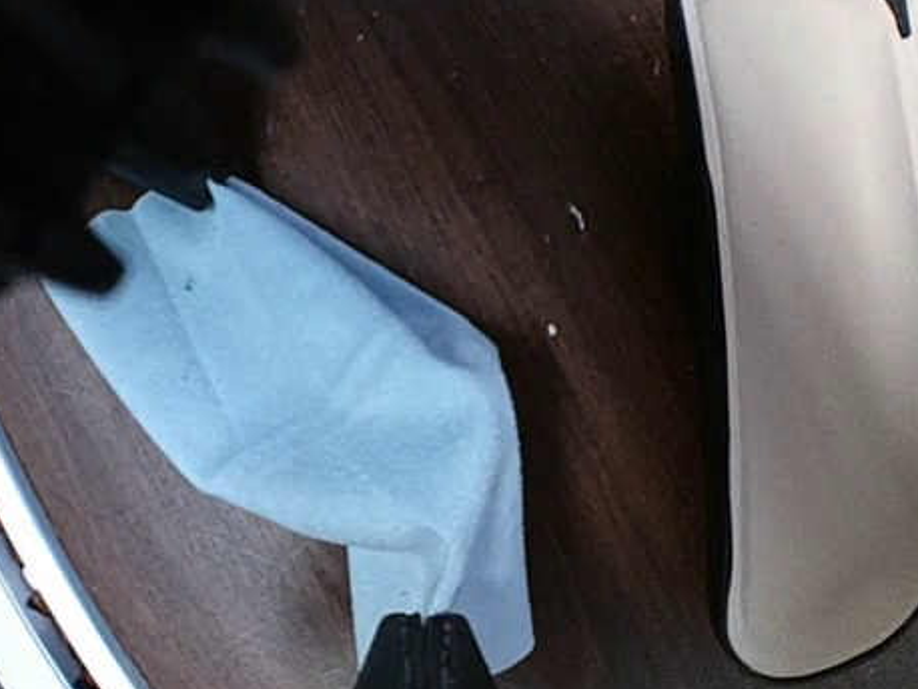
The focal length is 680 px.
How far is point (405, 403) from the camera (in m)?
0.119
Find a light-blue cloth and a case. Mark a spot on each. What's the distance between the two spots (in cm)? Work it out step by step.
Light-blue cloth: at (313, 391), depth ~ 12.5 cm
Case: at (870, 137), depth ~ 12.6 cm
Difference in the image plane ~ 13.1 cm
Depth difference = 12.6 - 12.5 = 0.1 cm
Total distance = sqrt(difference in the image plane**2 + depth difference**2) = sqrt(13.1**2 + 0.1**2) = 13.1 cm
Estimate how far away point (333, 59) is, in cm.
13.9
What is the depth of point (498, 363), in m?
0.124
